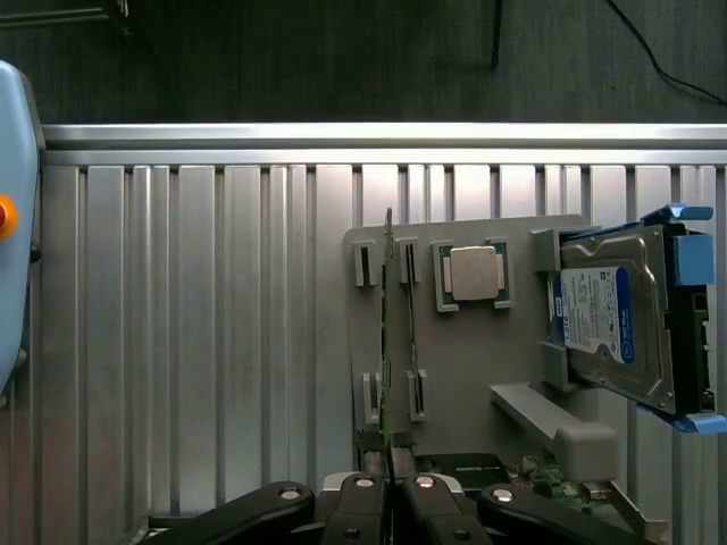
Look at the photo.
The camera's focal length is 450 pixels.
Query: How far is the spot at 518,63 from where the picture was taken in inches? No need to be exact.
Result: 49 inches
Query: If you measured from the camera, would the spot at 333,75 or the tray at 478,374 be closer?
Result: the tray at 478,374
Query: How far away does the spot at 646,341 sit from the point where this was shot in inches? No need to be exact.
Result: 10 inches
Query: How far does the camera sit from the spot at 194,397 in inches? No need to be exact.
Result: 15 inches
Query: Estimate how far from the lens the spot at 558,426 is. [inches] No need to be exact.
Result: 11 inches
